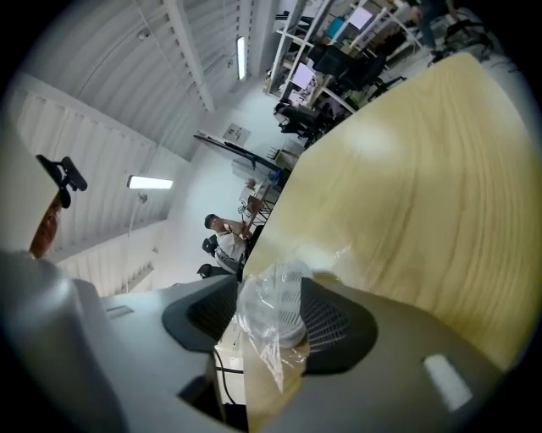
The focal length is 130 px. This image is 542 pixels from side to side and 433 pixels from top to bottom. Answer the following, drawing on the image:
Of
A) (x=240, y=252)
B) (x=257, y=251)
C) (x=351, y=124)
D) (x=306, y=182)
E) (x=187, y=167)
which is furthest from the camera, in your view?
(x=187, y=167)

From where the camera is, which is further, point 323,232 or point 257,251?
point 257,251

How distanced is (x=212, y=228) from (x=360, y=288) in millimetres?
1682

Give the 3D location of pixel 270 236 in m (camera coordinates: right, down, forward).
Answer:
(0.002, 0.069, 0.417)

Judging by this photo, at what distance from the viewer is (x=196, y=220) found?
10.292ft

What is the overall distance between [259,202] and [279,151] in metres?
2.002

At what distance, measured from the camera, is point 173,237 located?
122.26 inches

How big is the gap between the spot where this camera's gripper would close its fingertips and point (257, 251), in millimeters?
393

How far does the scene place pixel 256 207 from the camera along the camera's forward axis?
1356 millimetres

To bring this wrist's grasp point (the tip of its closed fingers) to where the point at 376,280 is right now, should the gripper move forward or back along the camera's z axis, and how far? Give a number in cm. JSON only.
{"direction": "back", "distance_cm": 2.5}

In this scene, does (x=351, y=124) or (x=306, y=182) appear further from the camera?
(x=306, y=182)

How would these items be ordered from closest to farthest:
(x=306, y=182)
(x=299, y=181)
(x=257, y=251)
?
(x=306, y=182), (x=299, y=181), (x=257, y=251)

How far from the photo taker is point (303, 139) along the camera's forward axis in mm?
3136

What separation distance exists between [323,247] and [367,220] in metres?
0.069

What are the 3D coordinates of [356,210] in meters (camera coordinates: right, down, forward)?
(0.105, -0.006, 0.139)

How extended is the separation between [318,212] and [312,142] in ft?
11.925

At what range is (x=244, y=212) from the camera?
1.393 meters

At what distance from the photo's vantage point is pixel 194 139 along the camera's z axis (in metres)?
2.837

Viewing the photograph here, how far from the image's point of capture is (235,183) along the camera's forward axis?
3.150 m

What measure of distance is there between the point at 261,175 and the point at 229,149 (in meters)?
1.311

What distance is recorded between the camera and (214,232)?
323.4 centimetres

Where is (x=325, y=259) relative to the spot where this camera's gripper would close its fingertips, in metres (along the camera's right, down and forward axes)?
(0.078, 0.003, 0.044)

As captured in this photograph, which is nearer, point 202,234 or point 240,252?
point 240,252

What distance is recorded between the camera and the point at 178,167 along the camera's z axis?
2.858 metres

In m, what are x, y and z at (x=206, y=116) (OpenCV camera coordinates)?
(-1.689, -2.640, 2.691)

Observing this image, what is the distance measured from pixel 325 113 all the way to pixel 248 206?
207.9 cm

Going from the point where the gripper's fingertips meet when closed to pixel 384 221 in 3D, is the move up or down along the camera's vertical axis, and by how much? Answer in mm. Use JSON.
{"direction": "up", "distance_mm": 47}
